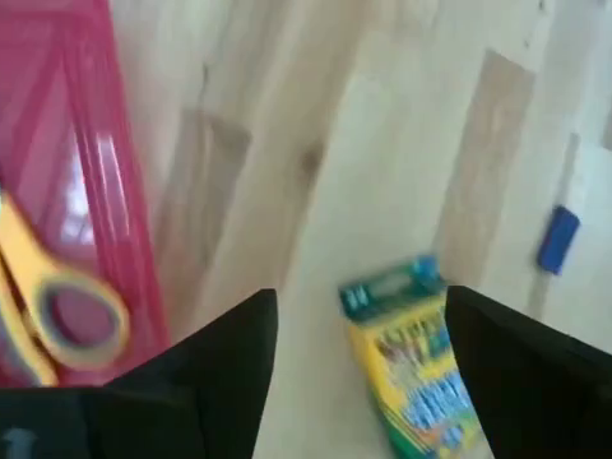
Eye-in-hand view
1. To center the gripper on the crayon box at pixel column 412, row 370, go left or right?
right
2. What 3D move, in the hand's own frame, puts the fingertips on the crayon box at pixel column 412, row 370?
4.2 centimeters to the right / 9.9 centimeters down / 10.0 centimeters forward
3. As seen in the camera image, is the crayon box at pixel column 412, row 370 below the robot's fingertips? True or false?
true
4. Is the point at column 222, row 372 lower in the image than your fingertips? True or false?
true
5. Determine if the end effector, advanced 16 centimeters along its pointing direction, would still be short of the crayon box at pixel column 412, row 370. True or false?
false
